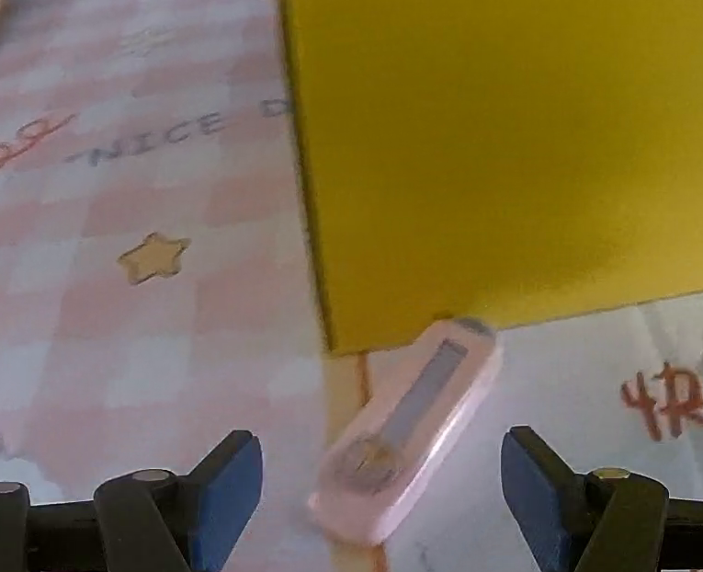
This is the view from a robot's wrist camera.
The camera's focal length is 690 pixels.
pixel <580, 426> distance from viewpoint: 0.187 m
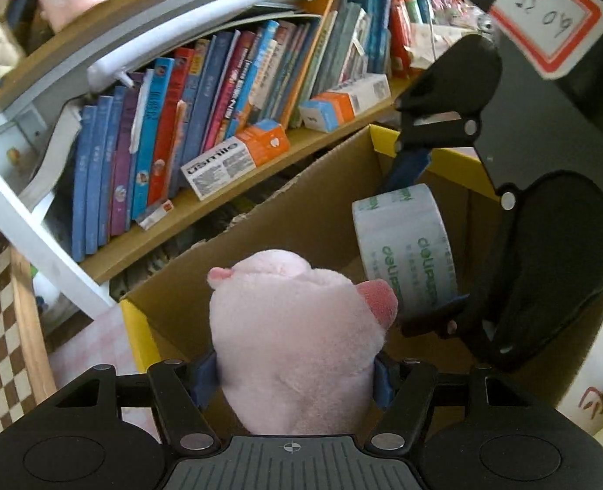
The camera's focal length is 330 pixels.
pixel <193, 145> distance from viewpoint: 0.429 m
